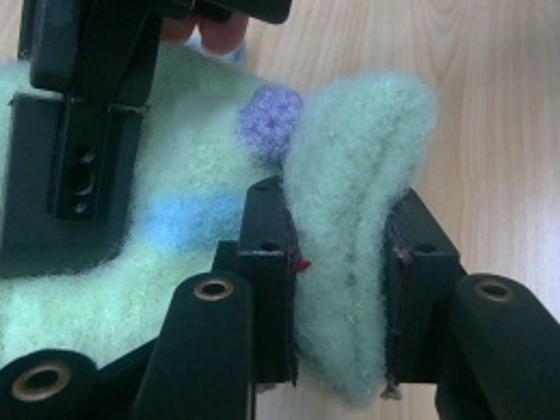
Q1. How far apart, point to point, are the fuzzy pale green glove at pixel column 182, row 191 and the surface at column 520, row 111?
A1. Approximately 187 mm.

Q2. Let me know the depth of the fuzzy pale green glove at pixel column 182, row 191.
A2. Its depth is about 100 mm.

Q3. Depth estimate for the surface at column 314, row 217, please.
A3. It's about 86 mm away.

Q4. Is the surface at column 394, row 163 located more distant from the camera compared to the surface at column 520, row 111? Return a boolean.
A4. False

Q5. Determine whether the surface at column 277, row 317 is positioned at a distance of less than 30 mm from the camera. Return a boolean.
A5. False

